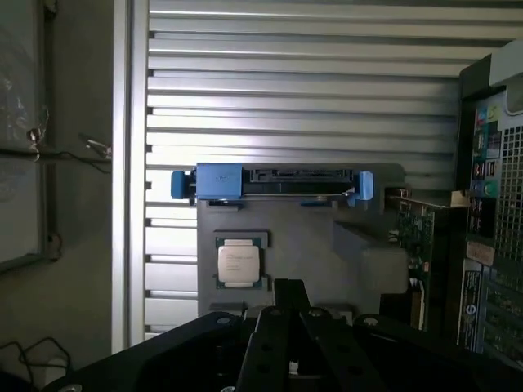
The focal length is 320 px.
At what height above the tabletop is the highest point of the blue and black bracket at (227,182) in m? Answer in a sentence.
Its top is 0.167 m up.
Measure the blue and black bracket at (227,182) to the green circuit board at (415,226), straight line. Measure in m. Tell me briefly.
0.184 m or so.
